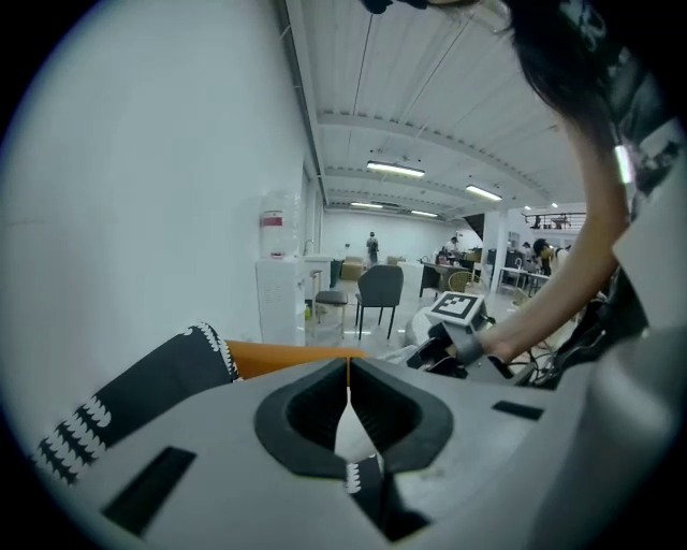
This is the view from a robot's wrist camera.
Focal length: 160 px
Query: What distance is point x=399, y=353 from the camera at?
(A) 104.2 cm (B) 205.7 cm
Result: A
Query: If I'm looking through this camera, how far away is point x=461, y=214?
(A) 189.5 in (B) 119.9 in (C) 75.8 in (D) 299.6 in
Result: A
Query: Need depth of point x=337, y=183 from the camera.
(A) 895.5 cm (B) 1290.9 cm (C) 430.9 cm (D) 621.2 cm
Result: C
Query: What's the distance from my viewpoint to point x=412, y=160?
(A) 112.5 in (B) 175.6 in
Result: A
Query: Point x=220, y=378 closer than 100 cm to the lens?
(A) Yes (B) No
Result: A
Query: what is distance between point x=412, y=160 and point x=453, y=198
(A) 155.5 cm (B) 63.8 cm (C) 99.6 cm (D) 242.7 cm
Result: D
